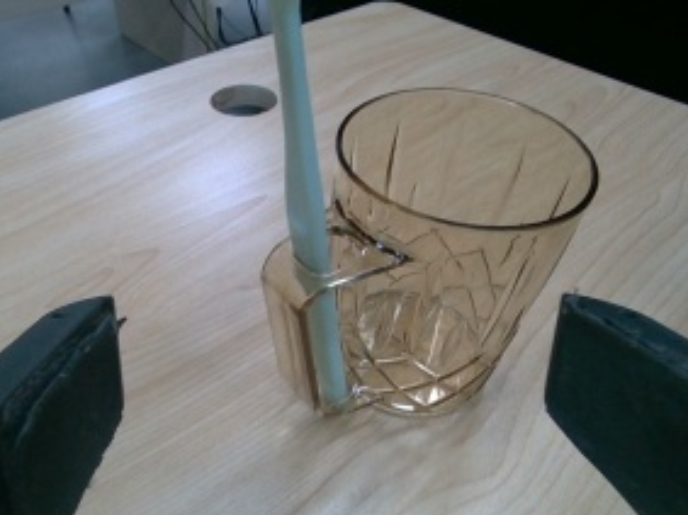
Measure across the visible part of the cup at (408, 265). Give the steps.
Physical size ≈ 12.4 cm
Endpoints: (328, 411), (501, 99)
Size in the image = √((501 - 328)² + (411 - 99)²) = 357 px
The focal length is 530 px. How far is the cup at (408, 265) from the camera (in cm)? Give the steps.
Distance = focal length · physical size / size in the image = 530 · 12.4 / 357 = 18.4 cm
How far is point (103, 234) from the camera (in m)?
0.286
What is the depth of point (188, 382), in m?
0.219
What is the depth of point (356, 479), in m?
0.190
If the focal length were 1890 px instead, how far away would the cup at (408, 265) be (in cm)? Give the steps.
Distance = focal length · physical size / size in the image = 1890 · 12.4 / 357 = 65.6 cm
